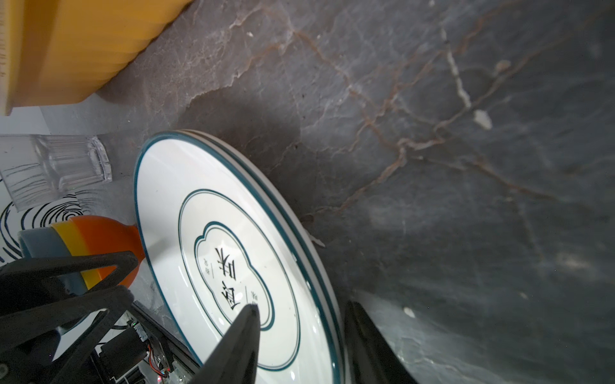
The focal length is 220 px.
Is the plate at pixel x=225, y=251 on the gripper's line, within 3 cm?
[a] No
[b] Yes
a
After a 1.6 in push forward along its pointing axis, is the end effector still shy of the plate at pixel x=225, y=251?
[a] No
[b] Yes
b
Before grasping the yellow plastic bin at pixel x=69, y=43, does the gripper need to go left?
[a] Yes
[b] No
a
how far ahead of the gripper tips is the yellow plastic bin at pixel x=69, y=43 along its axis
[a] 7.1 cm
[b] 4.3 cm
a
